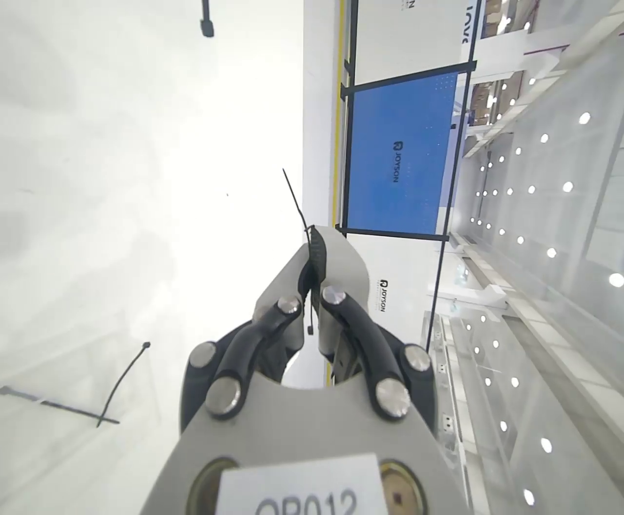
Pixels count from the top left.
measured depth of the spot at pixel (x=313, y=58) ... 5.7 feet
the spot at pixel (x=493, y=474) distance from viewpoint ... 13.5 feet
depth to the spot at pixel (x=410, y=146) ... 7.0 feet
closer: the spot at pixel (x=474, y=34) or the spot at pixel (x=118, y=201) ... The spot at pixel (x=118, y=201)
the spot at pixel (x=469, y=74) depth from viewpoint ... 6.2 feet
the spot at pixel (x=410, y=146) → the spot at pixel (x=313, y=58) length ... 3.8 feet
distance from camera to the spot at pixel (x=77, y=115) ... 0.6 feet
